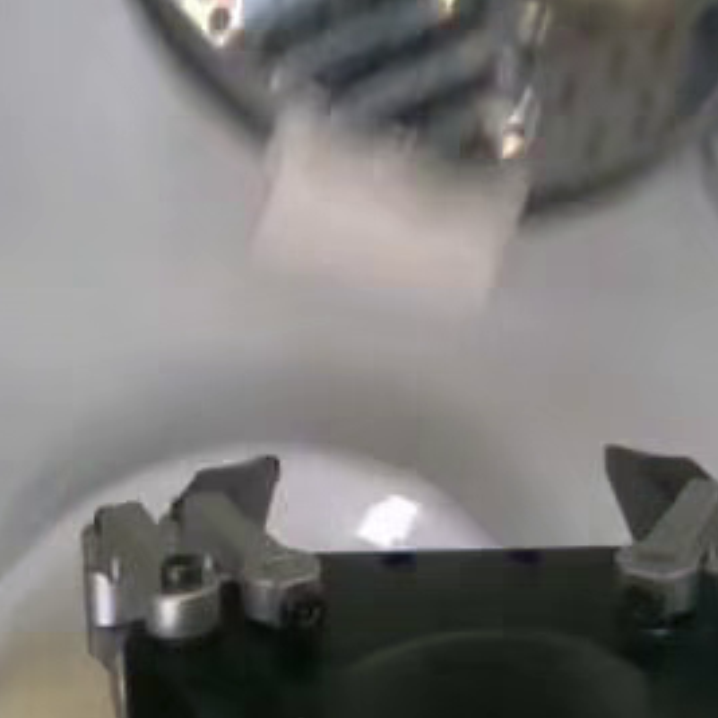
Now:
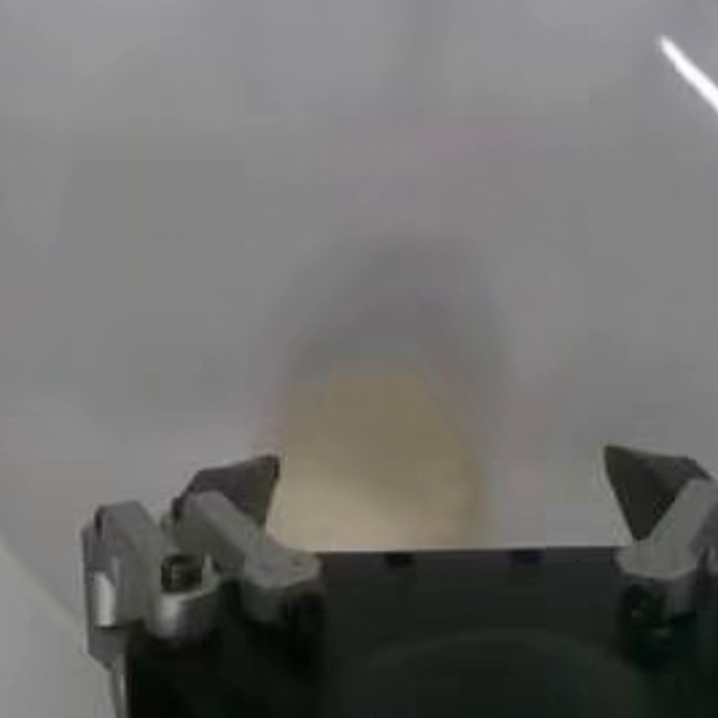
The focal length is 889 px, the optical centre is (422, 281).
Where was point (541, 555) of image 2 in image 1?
on the gripper
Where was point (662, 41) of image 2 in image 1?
hidden
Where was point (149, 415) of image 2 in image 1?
out of view
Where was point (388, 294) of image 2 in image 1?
out of view
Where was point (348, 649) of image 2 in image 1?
on the gripper
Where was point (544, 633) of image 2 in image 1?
on the gripper
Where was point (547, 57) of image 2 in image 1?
hidden
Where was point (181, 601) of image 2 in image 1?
on the gripper
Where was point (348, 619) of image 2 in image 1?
on the gripper
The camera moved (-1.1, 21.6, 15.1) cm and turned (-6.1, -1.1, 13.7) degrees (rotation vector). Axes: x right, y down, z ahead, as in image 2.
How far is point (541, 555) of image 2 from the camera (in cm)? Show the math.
In image 1: it moves with the camera, so can't triangulate
Depth by eye ~ 16.2 cm
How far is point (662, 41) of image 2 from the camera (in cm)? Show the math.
In image 1: hidden, so can't triangulate
Depth by eye ~ 33.1 cm
